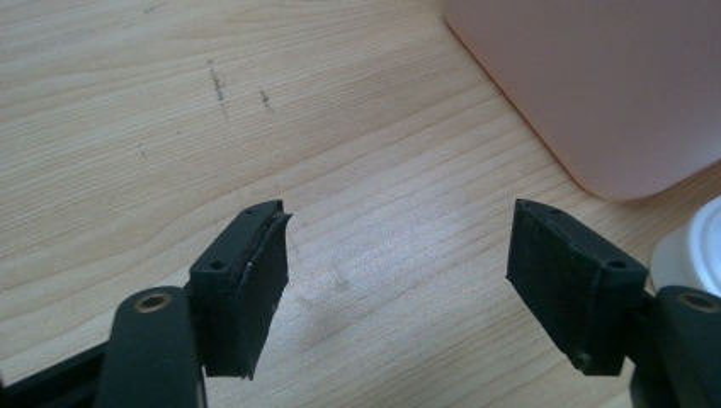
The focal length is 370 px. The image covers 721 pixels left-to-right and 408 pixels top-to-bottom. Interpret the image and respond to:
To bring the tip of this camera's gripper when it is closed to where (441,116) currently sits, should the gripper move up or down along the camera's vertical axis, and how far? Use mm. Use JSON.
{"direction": "up", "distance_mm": 51}

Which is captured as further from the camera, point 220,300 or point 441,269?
point 441,269

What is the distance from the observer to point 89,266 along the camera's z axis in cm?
15.2

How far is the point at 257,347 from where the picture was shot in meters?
0.08

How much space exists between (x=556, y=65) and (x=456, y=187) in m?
0.06

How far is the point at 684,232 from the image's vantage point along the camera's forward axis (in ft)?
0.43

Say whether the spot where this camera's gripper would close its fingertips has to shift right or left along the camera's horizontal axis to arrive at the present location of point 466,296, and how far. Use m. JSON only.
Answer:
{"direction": "right", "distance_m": 0.032}

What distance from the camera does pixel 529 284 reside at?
0.09m

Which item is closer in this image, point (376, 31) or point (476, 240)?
point (476, 240)

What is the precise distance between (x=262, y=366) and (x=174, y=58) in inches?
6.49

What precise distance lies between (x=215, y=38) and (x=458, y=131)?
142 mm

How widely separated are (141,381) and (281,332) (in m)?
0.10

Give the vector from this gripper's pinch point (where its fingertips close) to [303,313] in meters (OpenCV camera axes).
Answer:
(-0.032, 0.035, 0.031)

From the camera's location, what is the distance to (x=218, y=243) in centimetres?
7.8

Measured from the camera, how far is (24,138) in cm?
17.8

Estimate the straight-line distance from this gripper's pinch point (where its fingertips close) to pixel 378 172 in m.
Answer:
0.06

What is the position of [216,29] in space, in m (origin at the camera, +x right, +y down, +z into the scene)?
(-0.081, -0.098, 0.206)

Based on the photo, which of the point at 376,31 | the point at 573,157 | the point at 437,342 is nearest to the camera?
the point at 437,342

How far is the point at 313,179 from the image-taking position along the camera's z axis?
0.551ft

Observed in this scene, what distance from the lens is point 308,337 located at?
5.53 inches

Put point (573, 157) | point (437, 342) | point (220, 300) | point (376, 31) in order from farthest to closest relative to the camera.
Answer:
point (376, 31) > point (573, 157) > point (437, 342) > point (220, 300)

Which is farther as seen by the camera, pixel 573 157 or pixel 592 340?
pixel 573 157

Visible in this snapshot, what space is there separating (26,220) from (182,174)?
0.07 metres

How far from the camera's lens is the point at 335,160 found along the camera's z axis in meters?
0.17

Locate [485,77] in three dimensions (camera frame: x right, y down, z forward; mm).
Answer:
(64, -66, 191)

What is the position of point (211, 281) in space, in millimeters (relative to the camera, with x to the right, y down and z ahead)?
(-27, 14, 67)

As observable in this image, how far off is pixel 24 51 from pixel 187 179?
0.431 feet
